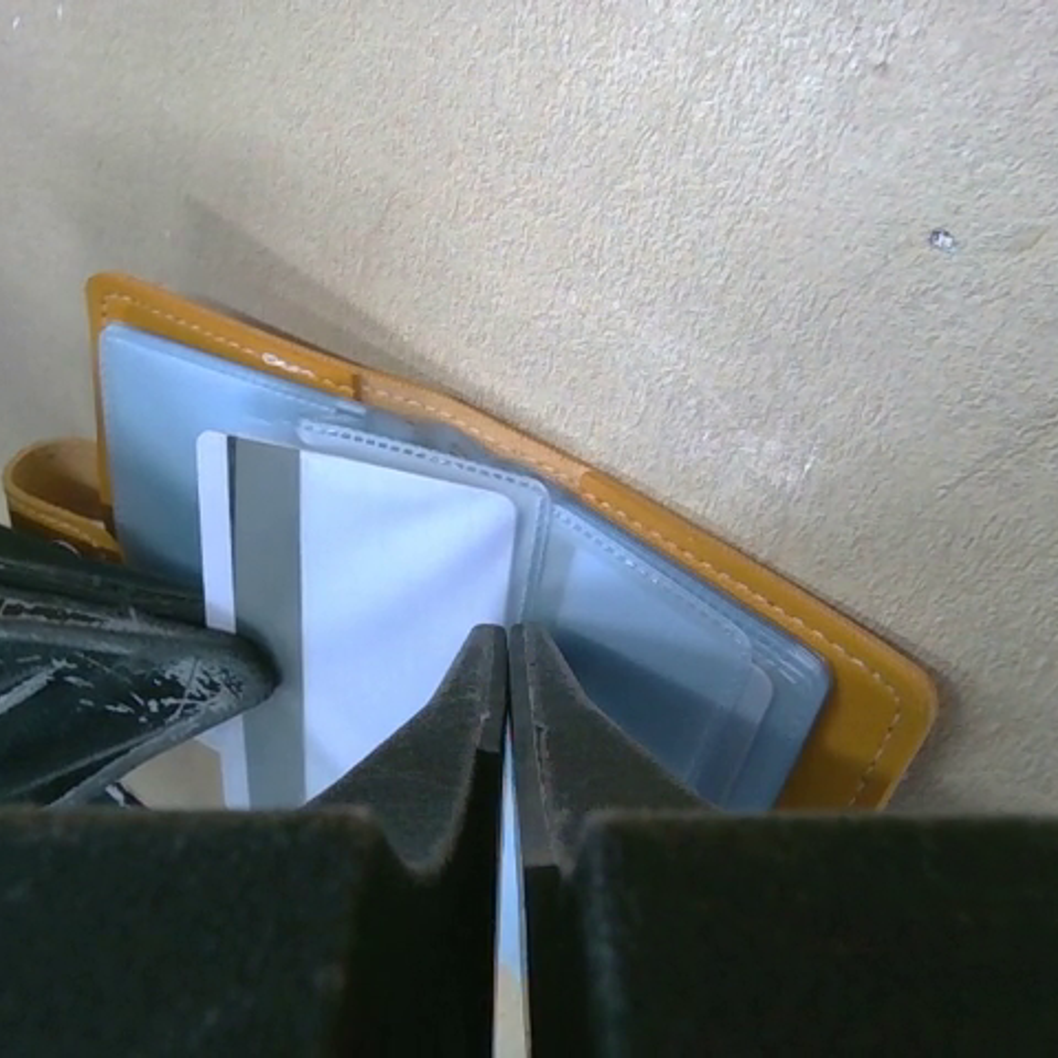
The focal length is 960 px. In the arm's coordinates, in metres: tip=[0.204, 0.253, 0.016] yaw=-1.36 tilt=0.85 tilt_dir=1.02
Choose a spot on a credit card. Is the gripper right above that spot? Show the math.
Credit card: pixel (395, 594)
Where the gripper would land: (552, 620)
Offset right in the picture ≈ -0.017 m
Offset up in the picture ≈ 0.006 m
Picture right, in the arm's axes = (cos(yaw), sin(yaw)) = (cos(-1.36), sin(-1.36)) = (0.209, -0.978)
Picture up, in the arm's axes = (-sin(yaw), cos(yaw)) = (0.978, 0.209)
Move = offset right * picture right + offset up * picture up = -0.017 * (0.209, -0.978) + 0.006 * (0.978, 0.209) = (0.002, 0.018) m
Goal = tip + move = (0.204, 0.253) + (0.002, 0.018) = (0.206, 0.271) m
Length of the move = sqrt(0.002^2 + 0.018^2) = 0.018 m
Lined up (within 0.02 m)? 0.018 < 0.02, so yes
